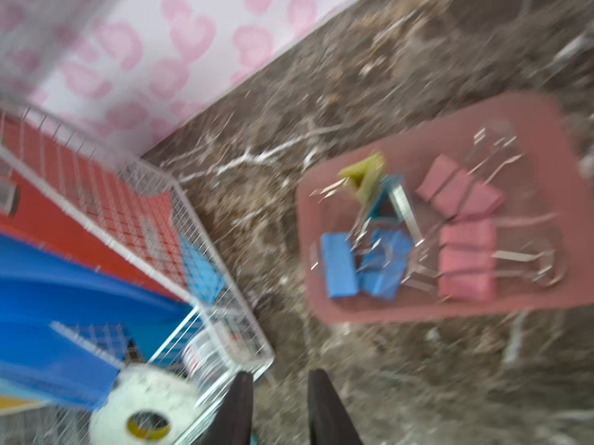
Gripper needs to go left or right to reach the blue clip at (341, 282)?
Options: right | left
right

How far must the end effector move forward until its tips are level with the blue clip at (341, 282)?
Options: 57 mm | 120 mm
120 mm

how far from the tape roll are the gripper tips right now
Options: 155 mm | 248 mm
248 mm

